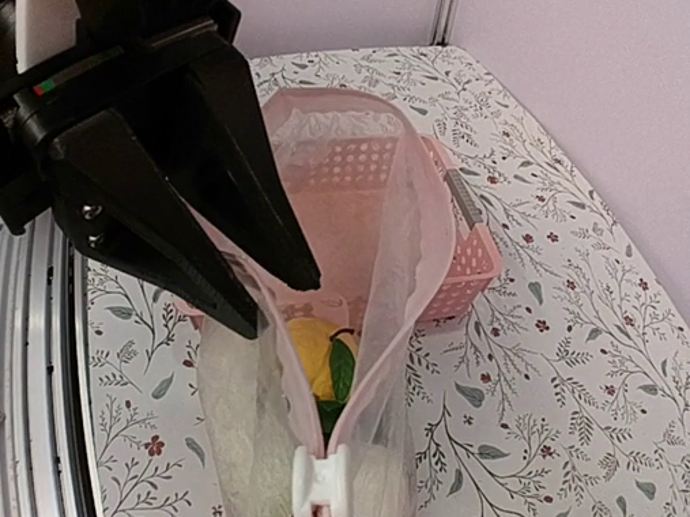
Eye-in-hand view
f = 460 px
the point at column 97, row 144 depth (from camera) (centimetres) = 10.5
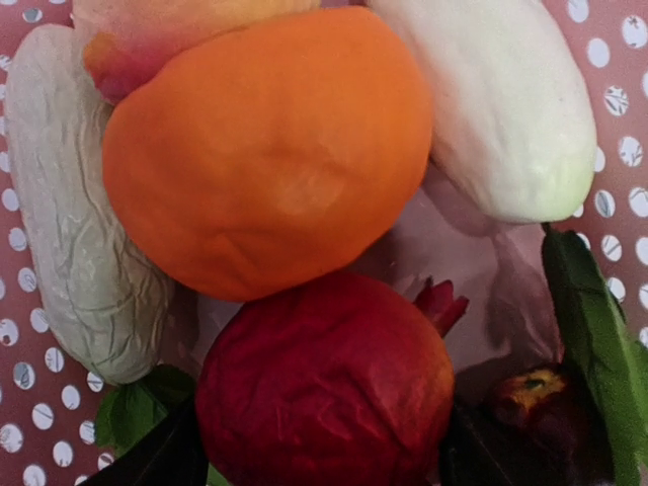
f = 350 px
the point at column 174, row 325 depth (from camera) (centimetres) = 12.5
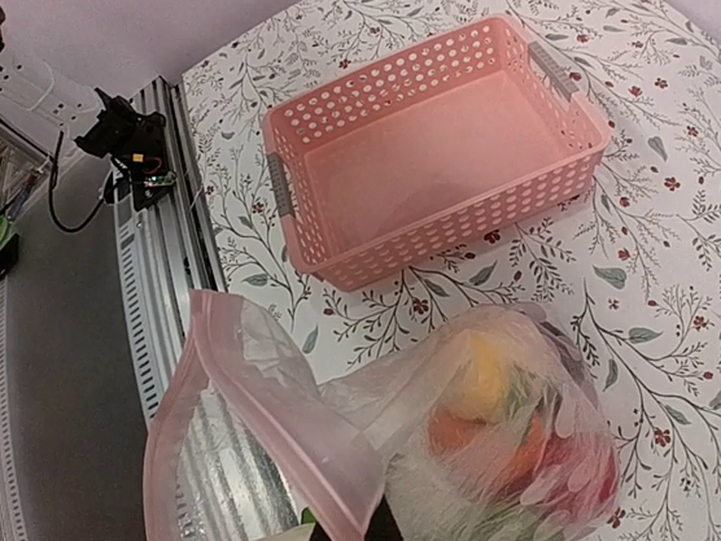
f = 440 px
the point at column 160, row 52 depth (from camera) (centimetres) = 69.6
